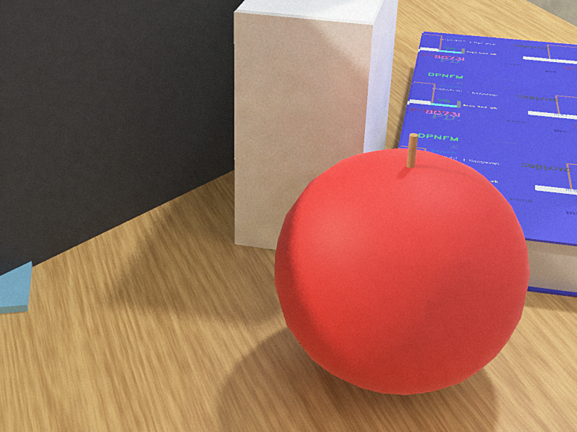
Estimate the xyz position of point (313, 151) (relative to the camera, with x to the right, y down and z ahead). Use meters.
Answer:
(0.009, -0.024, 0.338)

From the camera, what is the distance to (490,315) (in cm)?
25.6

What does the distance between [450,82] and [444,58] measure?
0.116 feet

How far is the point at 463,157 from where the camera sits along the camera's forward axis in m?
0.39

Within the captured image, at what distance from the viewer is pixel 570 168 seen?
15.11 inches

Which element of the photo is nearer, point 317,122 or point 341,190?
point 341,190

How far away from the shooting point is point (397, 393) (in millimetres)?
276

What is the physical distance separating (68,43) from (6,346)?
109 millimetres

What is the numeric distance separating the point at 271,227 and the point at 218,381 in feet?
0.27

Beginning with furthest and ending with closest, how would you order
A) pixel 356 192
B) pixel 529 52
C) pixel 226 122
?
pixel 529 52
pixel 226 122
pixel 356 192

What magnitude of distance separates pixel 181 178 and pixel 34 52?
0.10 m

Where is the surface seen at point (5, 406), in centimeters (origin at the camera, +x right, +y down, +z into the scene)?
(-8.8, 5.9, 28.1)

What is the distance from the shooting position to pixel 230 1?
383 mm

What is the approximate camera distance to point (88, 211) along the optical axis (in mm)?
362

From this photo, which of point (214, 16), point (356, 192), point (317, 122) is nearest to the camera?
point (356, 192)

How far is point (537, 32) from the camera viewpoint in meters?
0.61

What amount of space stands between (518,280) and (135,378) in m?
0.12

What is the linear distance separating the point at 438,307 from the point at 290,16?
0.12m

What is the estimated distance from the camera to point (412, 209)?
0.25 meters

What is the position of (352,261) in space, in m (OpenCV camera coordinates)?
(0.018, 0.013, 0.253)

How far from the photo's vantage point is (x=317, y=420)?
0.28 meters

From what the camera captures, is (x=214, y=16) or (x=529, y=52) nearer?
(x=214, y=16)
